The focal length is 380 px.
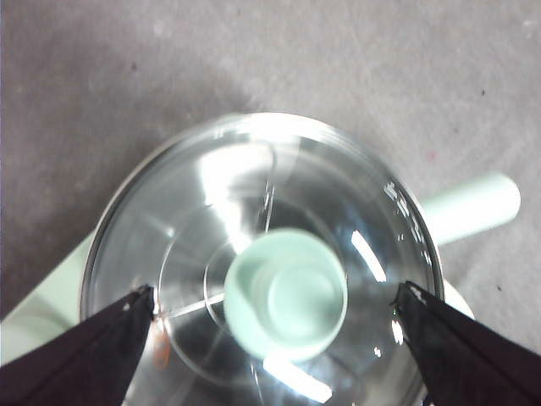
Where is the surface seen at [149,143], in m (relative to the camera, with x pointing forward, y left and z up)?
(0.310, 0.097, 0.047)

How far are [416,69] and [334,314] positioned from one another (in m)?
0.316

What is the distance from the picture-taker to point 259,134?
0.177 meters

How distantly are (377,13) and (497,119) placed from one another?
15.7 centimetres

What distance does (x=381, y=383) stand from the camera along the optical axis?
182 mm

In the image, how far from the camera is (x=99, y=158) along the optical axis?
30.2 cm

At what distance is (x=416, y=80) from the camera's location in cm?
36.7

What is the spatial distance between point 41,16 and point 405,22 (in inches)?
12.68

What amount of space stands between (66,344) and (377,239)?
146 millimetres

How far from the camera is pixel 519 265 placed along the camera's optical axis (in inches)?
13.99

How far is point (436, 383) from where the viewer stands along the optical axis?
0.098 meters

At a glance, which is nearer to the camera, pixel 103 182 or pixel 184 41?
pixel 103 182

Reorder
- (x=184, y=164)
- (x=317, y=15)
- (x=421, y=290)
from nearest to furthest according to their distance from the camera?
(x=421, y=290)
(x=184, y=164)
(x=317, y=15)

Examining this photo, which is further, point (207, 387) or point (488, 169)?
point (488, 169)

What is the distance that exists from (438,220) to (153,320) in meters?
0.159

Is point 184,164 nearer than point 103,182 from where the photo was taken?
Yes

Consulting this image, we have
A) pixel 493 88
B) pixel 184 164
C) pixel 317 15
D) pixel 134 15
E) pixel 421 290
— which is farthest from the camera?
pixel 493 88

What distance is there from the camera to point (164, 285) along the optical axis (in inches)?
7.44

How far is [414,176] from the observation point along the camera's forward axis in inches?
13.79

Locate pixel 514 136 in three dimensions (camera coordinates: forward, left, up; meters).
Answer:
(0.377, -0.240, 0.066)

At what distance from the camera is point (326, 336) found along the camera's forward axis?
126 mm

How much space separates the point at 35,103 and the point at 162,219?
0.193 metres

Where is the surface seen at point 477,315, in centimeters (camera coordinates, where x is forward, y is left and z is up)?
(34.0, -18.4, -10.0)
